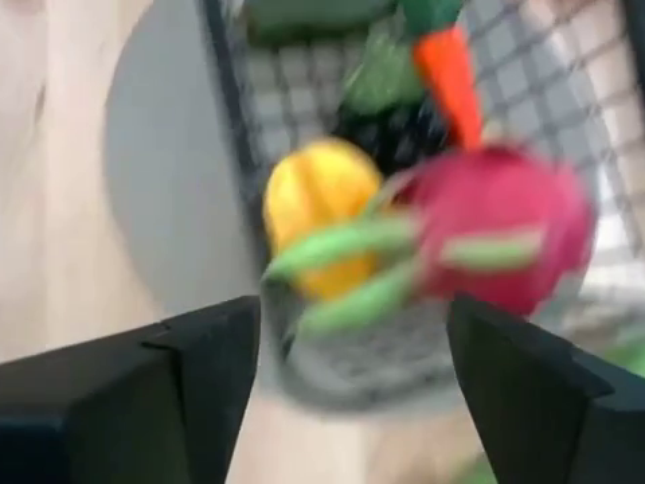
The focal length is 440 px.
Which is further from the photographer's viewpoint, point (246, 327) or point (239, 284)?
point (239, 284)

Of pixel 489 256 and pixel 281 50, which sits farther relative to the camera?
pixel 281 50

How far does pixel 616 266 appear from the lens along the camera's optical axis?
35.3 centimetres

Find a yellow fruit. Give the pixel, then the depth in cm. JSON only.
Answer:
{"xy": [317, 202], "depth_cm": 22.5}

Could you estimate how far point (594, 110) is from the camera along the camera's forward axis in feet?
1.22

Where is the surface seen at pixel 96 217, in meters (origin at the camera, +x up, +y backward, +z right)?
(0.015, -0.261, -0.139)

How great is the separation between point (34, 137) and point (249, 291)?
0.16m

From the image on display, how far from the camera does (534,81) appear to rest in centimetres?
36.3

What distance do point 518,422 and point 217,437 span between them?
52mm

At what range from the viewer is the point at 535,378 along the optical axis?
0.07 m

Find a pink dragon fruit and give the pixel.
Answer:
[499, 221]

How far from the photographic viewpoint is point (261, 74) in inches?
11.99

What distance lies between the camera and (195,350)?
72mm

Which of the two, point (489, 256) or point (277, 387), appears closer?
point (489, 256)

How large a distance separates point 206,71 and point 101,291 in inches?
6.29

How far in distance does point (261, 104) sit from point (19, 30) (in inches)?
6.32

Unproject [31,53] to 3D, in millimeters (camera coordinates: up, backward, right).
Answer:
(121, -268, -186)

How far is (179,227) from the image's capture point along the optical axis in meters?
0.27

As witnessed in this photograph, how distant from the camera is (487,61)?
0.36m
